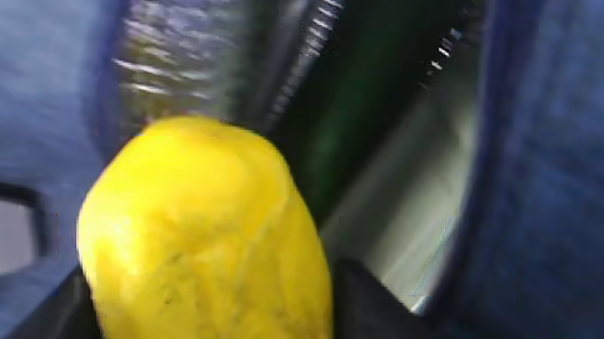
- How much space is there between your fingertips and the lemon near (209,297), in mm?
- 23 mm
